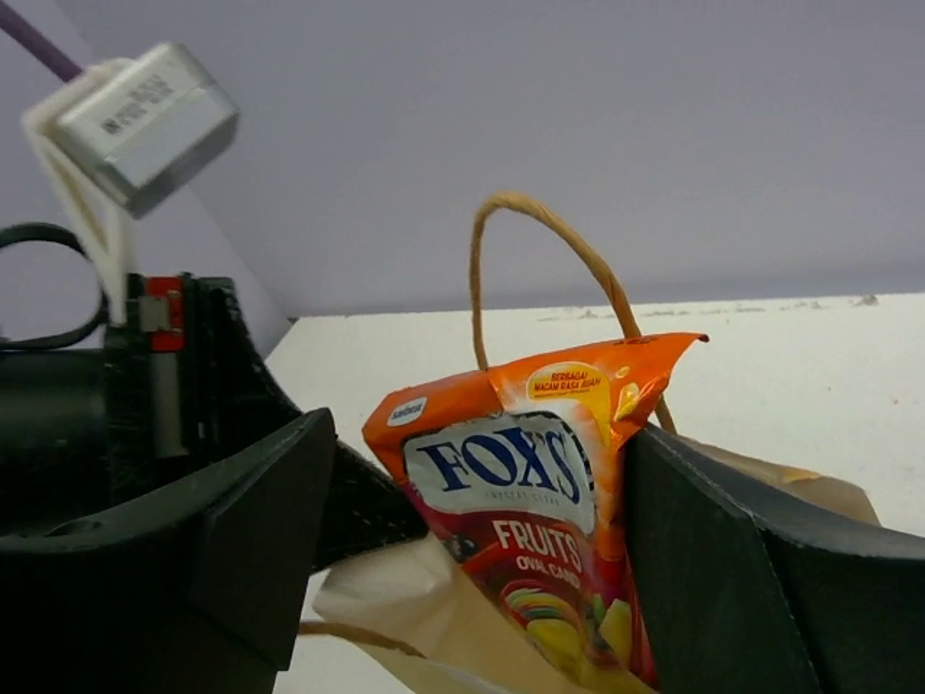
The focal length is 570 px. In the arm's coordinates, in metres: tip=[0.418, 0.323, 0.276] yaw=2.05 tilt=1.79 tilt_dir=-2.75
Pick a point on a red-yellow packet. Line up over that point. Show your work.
Red-yellow packet: pixel (502, 454)
Spot straight below the gripper: (482, 449)
Gap right in the image ≈ 0.004 m
Gap up in the image ≈ -0.002 m
Image right, in the arm's axes = (cos(yaw), sin(yaw)) = (cos(2.05), sin(2.05)) = (-0.461, 0.887)
Image up, in the arm's axes = (-sin(yaw), cos(yaw)) = (-0.887, -0.461)
Move = gap right * image right + gap up * image up = 0.004 * (-0.461, 0.887) + (-0.002) * (-0.887, -0.461) = (0.000, 0.004) m
Target = tip + move = (0.418, 0.323) + (0.000, 0.004) = (0.418, 0.327) m
Length of the move = sqrt(0.000^2 + 0.004^2) = 0.004 m
Lined up to begin with (within 0.02 m)? 0.004 < 0.02, so yes
